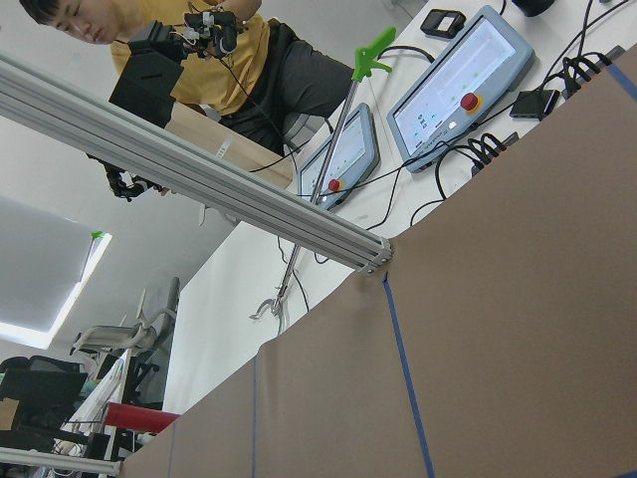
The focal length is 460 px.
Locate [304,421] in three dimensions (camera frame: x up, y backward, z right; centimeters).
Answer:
(-30.6, -76.4, -2.6)

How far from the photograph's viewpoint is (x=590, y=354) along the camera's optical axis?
1.450ft

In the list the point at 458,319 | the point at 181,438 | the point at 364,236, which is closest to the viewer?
the point at 458,319

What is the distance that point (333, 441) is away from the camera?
0.689 meters

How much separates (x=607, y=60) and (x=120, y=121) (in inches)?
24.82

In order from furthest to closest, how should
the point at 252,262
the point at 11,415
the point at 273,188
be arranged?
the point at 11,415 > the point at 252,262 > the point at 273,188

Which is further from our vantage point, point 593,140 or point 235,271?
point 235,271

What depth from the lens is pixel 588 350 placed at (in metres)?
0.445

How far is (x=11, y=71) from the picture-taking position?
0.464 meters

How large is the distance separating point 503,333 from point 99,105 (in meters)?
0.523

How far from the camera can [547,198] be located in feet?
1.780

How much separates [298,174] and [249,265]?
0.338 metres

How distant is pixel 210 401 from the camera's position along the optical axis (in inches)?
42.53

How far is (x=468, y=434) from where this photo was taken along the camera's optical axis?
1.694 ft

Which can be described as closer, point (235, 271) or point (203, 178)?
point (203, 178)

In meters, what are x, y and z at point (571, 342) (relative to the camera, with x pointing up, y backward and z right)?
(-0.105, -0.461, 0.253)

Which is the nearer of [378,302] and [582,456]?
[582,456]

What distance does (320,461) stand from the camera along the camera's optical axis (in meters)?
0.696

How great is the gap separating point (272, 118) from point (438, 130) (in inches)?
36.13

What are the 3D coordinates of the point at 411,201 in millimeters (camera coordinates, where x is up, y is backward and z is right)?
(71, -913, 182)

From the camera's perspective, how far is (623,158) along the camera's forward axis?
485 millimetres

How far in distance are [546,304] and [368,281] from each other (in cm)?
30.9

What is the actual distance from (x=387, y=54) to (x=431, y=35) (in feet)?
0.533
